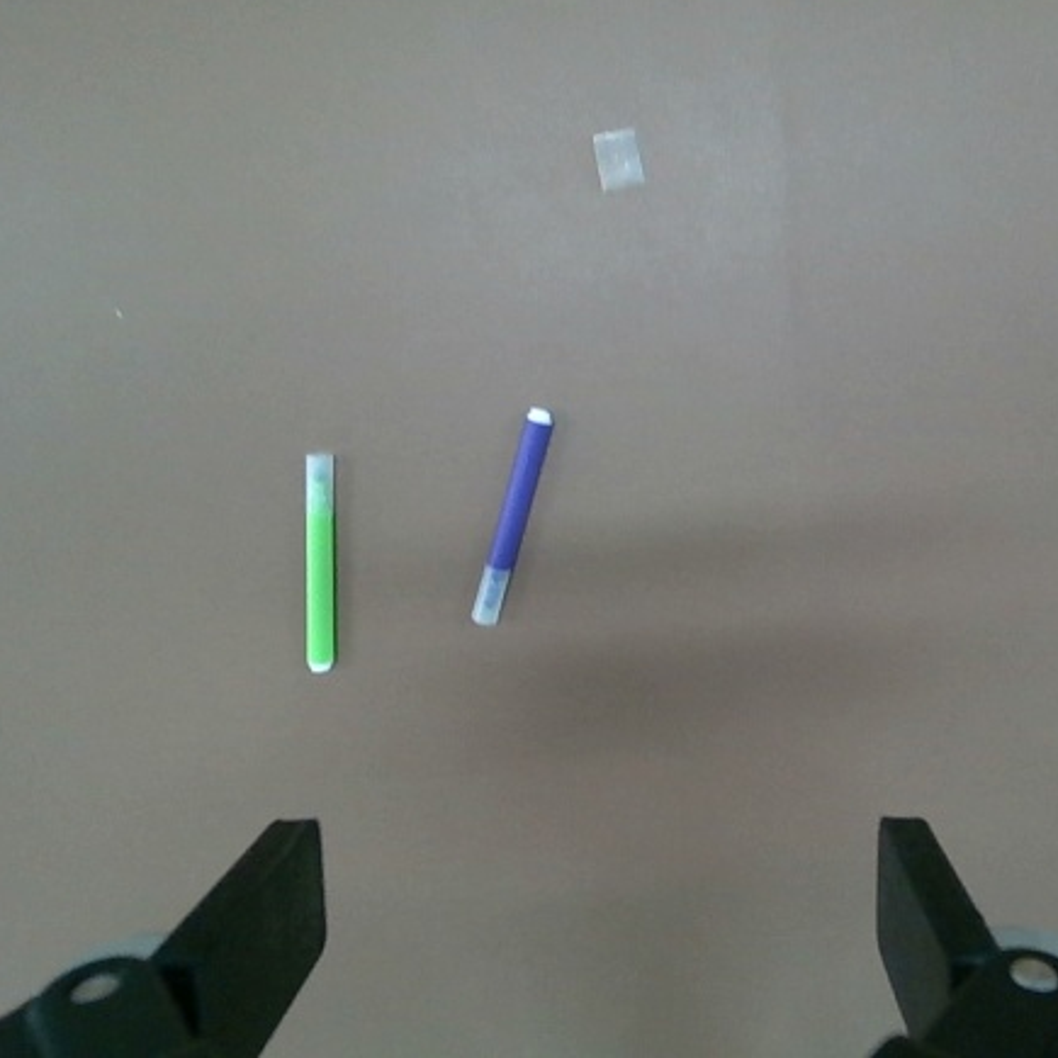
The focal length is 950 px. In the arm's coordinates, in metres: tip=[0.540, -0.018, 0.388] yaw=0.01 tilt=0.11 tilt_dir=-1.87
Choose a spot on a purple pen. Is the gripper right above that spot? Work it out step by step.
Purple pen: pixel (538, 424)
Going straight down, the gripper lands at: (666, 464)
Gap right in the image ≈ -0.073 m
Gap up in the image ≈ 0.026 m
Image right, in the arm's axes = (cos(yaw), sin(yaw)) = (cos(0.01), sin(0.01)) = (1.000, 0.010)
Image up, in the arm's axes = (-sin(yaw), cos(yaw)) = (-0.010, 1.000)
Move = gap right × image right + gap up × image up = -0.073 × (1.000, 0.010) + 0.026 × (-0.010, 1.000) = (-0.073, 0.025) m
Goal = tip + move = (0.540, -0.018) + (-0.073, 0.025) = (0.467, 0.007) m
Length of the move = √((-0.073)² + 0.025²) = 0.077 m
Lined up (within 0.02 m)? 0.077 ≥ 0.02, so no
